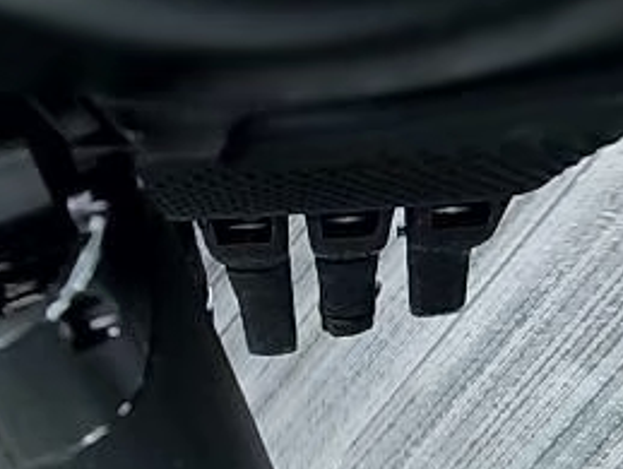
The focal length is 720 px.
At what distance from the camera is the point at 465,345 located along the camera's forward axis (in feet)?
1.991

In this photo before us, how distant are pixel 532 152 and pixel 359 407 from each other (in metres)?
0.569

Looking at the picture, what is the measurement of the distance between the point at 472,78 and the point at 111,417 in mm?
39

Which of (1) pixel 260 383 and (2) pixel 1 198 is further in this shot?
(1) pixel 260 383

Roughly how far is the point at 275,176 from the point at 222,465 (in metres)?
0.028

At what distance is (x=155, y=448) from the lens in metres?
0.061

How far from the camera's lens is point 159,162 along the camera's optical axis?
0.216ft

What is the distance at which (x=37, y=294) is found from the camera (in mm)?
61

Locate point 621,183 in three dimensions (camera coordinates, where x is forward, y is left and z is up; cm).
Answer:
(60.9, -23.9, 3.6)

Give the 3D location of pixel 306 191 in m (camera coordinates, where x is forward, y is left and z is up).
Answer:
(0.075, 0.001, 0.004)

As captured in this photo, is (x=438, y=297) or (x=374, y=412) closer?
(x=438, y=297)

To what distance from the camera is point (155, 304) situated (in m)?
0.063

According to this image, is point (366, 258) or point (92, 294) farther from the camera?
point (366, 258)

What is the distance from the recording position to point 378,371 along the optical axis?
62.6cm

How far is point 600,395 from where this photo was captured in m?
0.554

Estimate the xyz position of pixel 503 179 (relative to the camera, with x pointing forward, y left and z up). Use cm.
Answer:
(7.7, -1.9, 0.5)

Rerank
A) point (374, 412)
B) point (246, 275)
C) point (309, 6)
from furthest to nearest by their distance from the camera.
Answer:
point (374, 412) → point (246, 275) → point (309, 6)

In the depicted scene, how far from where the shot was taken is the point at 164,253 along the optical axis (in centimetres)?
6.7

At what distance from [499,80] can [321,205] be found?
2.3cm

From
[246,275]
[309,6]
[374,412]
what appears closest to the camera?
[309,6]

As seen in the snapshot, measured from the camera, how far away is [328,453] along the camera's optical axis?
0.615m

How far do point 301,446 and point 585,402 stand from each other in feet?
0.765

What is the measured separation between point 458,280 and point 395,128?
100 millimetres
